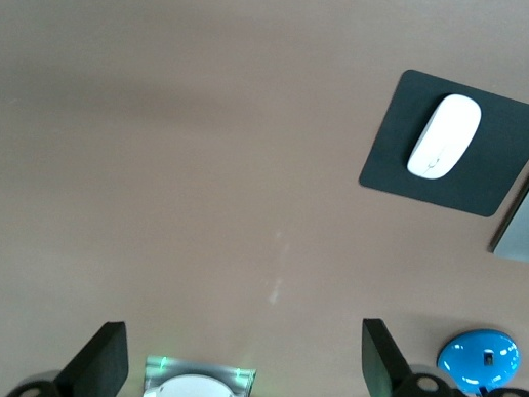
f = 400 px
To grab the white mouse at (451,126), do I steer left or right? right
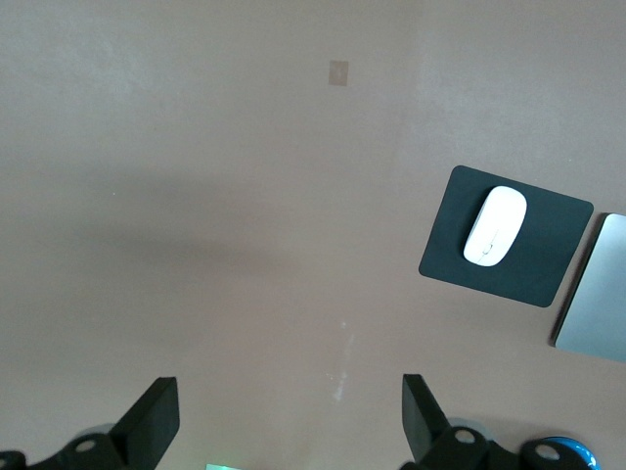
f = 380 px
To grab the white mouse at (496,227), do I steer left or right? right
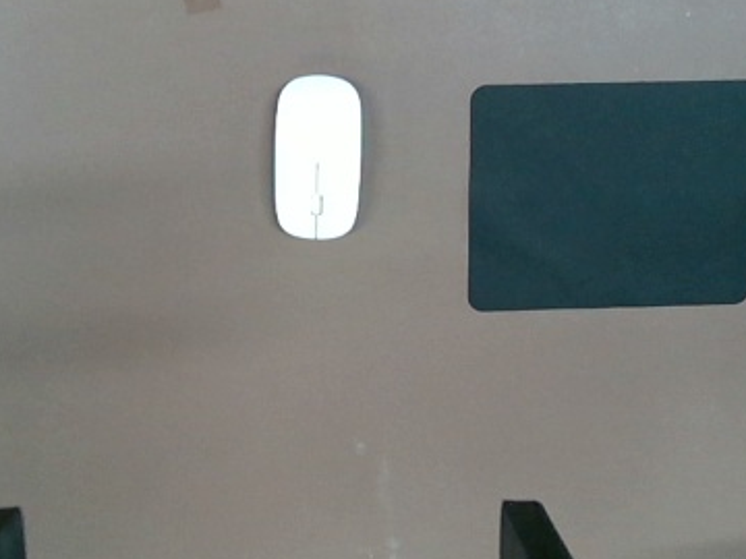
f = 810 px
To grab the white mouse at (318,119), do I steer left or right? right
